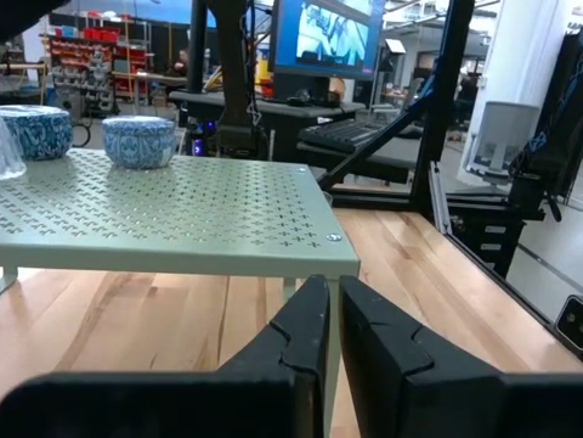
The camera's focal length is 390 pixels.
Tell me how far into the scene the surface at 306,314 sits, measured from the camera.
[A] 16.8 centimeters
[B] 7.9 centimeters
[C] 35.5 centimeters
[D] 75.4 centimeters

B

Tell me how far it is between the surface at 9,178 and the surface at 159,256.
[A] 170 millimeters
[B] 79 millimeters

A

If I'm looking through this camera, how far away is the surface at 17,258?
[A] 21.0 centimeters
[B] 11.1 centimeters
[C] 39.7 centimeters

A

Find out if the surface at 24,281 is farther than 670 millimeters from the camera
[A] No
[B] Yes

A

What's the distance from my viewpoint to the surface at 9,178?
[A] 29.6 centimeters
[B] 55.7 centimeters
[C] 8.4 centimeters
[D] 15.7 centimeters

A

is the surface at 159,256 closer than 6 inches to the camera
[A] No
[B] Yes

A

